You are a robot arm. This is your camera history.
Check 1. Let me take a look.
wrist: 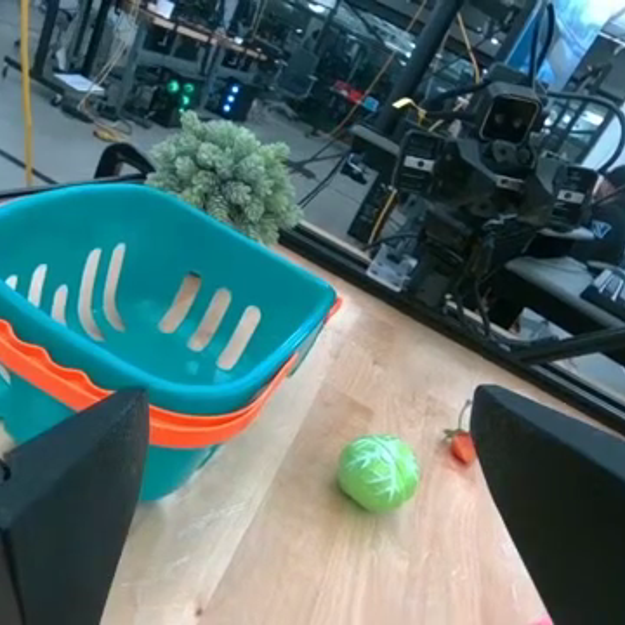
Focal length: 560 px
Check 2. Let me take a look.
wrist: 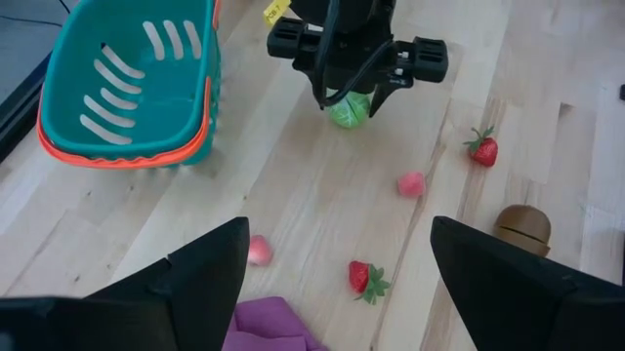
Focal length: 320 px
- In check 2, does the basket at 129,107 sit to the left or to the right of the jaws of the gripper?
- Left
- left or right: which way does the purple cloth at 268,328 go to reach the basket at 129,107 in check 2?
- Left
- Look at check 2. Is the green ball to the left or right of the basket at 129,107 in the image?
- Right
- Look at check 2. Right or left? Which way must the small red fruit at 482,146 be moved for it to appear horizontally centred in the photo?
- Left
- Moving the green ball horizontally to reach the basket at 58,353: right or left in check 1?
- Left
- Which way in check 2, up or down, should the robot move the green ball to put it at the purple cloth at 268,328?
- Down
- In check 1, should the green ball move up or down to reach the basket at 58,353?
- Up
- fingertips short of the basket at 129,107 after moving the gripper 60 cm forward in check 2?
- No
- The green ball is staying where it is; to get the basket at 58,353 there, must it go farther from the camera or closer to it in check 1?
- Farther
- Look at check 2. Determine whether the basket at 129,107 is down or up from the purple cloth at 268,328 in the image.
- Up
